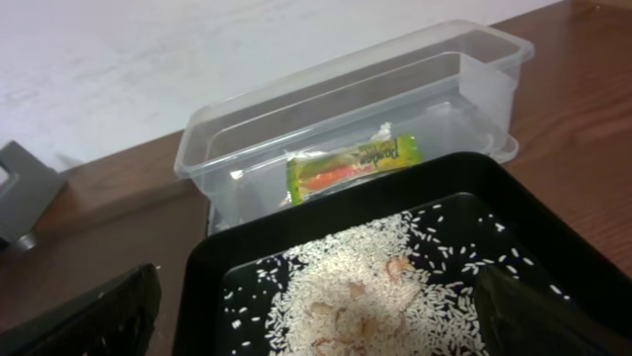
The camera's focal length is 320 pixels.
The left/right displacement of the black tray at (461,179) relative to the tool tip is 13.5 cm to the right.
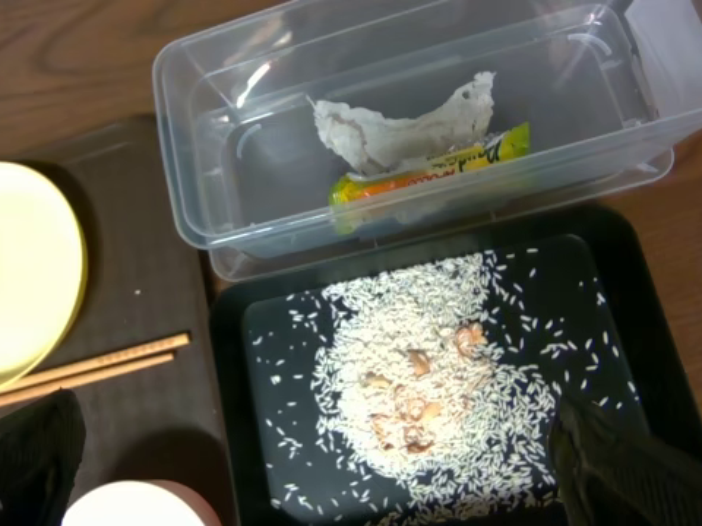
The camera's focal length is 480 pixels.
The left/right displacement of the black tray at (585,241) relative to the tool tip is 18.3 cm to the right.
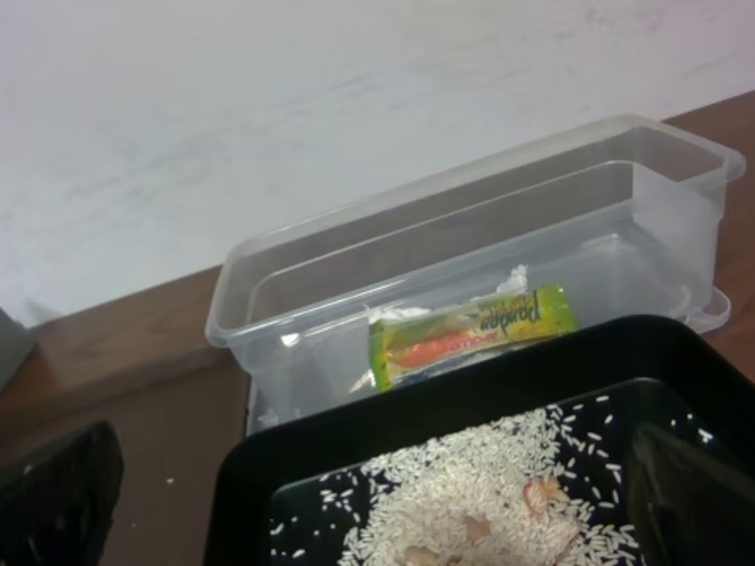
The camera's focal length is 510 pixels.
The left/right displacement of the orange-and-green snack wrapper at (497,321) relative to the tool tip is 8.7 cm to the right.
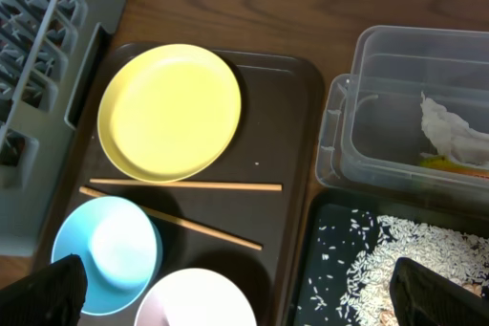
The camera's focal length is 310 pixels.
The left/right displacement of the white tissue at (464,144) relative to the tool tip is 23.0 cm to the right.
